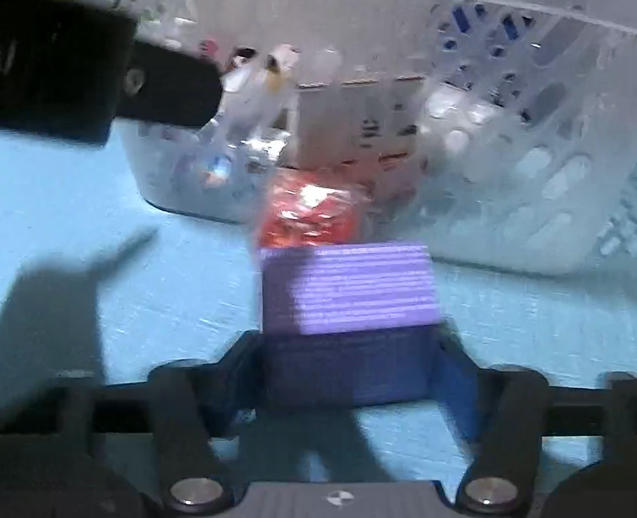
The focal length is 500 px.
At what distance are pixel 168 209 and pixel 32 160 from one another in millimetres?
127

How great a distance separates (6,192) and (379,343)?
0.819 ft

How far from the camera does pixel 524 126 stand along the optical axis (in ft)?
0.54

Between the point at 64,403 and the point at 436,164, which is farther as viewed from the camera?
the point at 436,164

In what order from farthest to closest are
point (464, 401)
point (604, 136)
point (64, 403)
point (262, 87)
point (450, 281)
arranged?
point (450, 281), point (262, 87), point (604, 136), point (464, 401), point (64, 403)

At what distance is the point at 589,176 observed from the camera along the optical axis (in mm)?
172

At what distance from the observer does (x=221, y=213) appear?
0.23 meters

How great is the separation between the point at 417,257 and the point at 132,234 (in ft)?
0.48

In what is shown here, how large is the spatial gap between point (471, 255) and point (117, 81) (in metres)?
0.17

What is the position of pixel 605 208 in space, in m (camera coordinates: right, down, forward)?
(0.118, -0.019, 0.183)

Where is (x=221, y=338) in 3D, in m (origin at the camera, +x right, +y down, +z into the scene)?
(-0.035, 0.029, 0.181)

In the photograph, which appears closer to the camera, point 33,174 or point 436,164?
point 436,164

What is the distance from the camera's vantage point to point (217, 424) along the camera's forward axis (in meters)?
0.10

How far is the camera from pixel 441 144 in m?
0.18

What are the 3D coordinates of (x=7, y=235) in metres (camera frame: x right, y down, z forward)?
(-0.162, -0.009, 0.224)

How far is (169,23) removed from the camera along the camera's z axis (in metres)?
0.17

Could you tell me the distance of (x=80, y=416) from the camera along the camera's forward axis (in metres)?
0.07

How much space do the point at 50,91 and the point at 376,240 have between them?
166 millimetres

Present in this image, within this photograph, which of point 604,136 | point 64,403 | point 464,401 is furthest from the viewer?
point 604,136

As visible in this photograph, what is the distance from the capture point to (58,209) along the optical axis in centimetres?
24.4

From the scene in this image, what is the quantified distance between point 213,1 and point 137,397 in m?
0.14

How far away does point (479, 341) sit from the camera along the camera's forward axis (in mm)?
179

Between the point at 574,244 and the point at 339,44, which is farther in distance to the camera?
the point at 574,244
